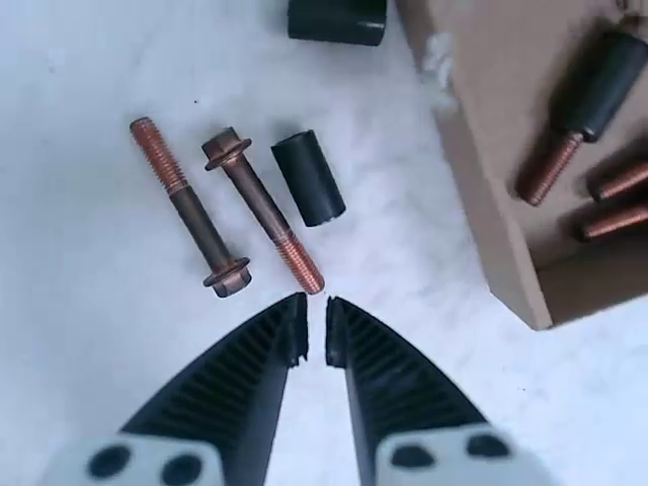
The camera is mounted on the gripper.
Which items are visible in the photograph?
The photograph shows flanged bolts, black cylindrical pieces, an open cardboard box, a white surface and the two fingers of a gripper.
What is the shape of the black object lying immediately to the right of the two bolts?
A cylinder.
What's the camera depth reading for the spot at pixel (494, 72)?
7.0 inches
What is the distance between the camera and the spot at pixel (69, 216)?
7.1 inches
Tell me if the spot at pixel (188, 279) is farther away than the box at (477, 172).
Yep
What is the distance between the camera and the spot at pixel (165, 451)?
2.8 inches
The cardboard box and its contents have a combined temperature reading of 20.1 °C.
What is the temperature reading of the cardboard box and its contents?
20.1 °C.
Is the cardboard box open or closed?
The cardboard box is open.
